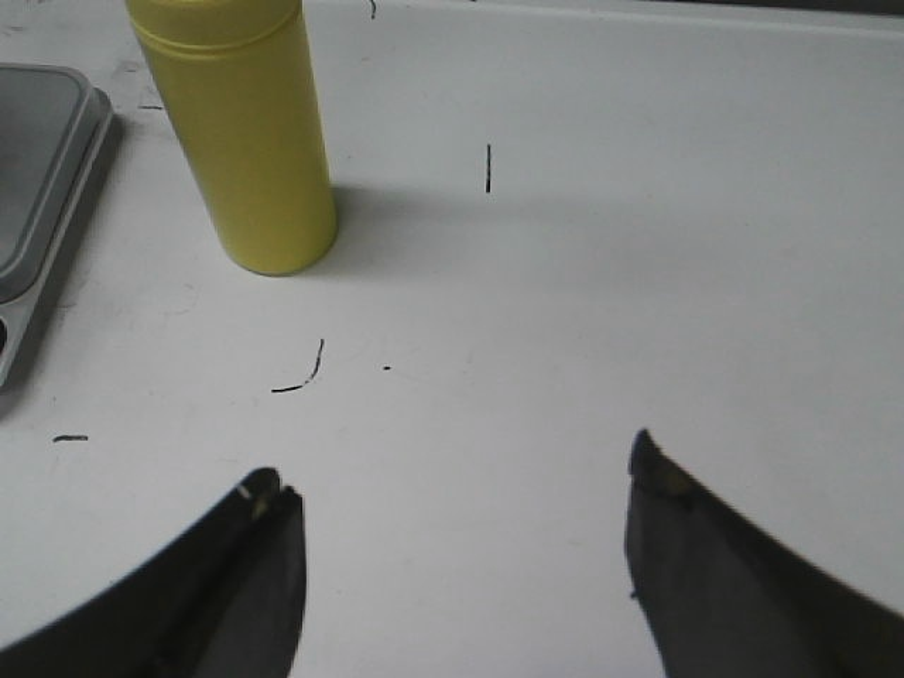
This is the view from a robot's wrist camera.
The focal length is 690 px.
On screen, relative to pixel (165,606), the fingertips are higher.
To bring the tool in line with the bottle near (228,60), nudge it left.
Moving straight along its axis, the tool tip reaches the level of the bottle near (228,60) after 168 millimeters.
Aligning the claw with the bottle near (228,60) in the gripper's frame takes 83 millimeters to the left and 71 millimeters up.
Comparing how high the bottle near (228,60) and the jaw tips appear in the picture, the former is higher.
